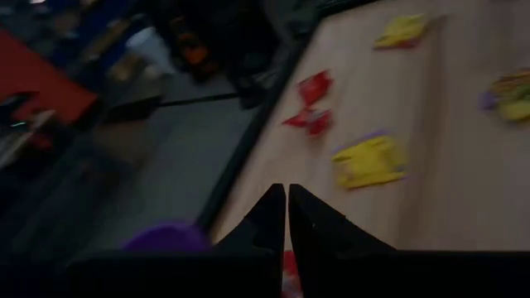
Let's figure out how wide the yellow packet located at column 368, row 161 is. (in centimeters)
7.8
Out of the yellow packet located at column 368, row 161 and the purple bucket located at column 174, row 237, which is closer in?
purple bucket
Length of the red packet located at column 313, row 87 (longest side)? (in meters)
0.058
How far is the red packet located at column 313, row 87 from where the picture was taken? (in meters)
0.465
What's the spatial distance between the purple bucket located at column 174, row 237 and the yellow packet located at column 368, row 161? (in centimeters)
23.7
